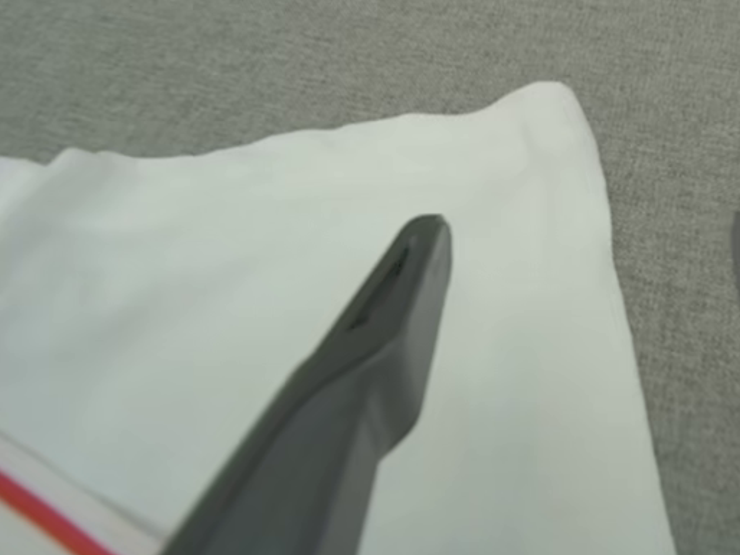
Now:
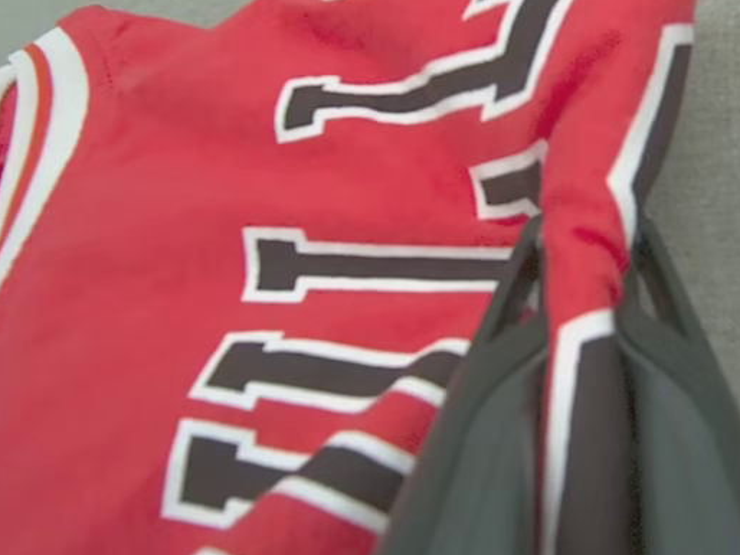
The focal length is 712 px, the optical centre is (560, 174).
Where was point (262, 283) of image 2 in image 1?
out of view
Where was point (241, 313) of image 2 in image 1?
out of view
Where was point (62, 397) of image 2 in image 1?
out of view
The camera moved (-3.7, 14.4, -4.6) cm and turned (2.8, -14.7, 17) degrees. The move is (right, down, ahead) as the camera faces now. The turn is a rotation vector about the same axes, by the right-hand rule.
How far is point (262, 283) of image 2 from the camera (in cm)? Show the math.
In image 1: out of view, so can't triangulate
Depth ≈ 13.5 cm
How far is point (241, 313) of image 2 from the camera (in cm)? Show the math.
In image 1: out of view, so can't triangulate
Depth ≈ 13.3 cm
